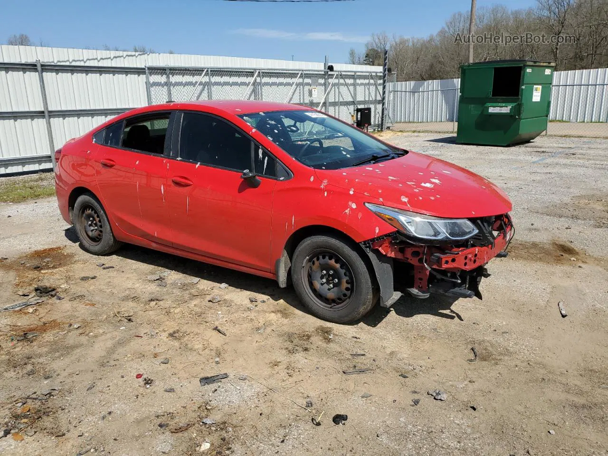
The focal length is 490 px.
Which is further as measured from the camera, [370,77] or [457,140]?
[370,77]

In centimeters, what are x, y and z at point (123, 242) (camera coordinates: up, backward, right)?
(-17, -590, -215)

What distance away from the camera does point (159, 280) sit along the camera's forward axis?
5125mm

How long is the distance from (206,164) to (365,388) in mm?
2449

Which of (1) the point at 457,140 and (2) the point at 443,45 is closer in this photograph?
(1) the point at 457,140

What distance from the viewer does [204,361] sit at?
355 centimetres

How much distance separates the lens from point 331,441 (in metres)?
2.72

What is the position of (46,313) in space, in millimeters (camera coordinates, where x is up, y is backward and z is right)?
(-767, -4426, -2301)

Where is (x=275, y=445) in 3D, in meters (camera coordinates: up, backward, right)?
(-1.19, -2.70, -0.16)

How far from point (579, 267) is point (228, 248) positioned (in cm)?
371

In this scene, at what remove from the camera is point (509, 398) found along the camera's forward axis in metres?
3.09

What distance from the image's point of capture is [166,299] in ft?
15.3

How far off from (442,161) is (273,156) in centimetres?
181

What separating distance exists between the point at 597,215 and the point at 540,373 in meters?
4.78

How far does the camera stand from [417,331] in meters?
3.97

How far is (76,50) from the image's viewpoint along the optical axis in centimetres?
1730

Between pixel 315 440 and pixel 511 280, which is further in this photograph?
pixel 511 280

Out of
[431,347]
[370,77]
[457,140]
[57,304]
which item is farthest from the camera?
[370,77]

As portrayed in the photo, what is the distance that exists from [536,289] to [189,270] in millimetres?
3540

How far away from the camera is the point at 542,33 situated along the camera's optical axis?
41594 mm

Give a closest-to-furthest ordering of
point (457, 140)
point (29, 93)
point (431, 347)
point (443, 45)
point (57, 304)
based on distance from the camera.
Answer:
point (431, 347) → point (57, 304) → point (29, 93) → point (457, 140) → point (443, 45)

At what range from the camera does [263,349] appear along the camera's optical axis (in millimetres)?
3723

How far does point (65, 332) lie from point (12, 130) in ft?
32.4
